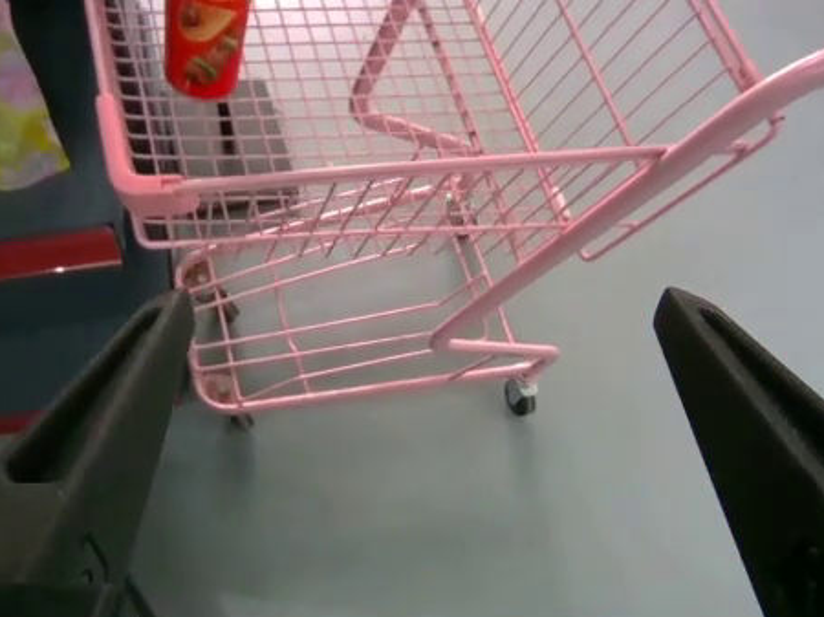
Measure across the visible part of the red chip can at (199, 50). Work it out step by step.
Physical size ≈ 6.3 cm
Endpoints: (165, 50), (242, 50)
Apparent size = 242 − 165 = 77 px
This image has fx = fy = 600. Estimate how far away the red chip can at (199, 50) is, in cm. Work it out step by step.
Distance from the camera = focal length × physical size ÷ apparent size = 600 × 6.3 ÷ 77 = 49.1 cm
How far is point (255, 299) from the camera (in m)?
1.09
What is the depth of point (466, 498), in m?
1.06
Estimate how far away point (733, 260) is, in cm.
133.3
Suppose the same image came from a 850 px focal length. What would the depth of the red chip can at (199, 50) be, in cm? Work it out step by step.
Distance from the camera = focal length × physical size ÷ apparent size = 850 × 6.3 ÷ 77 = 69.5 cm
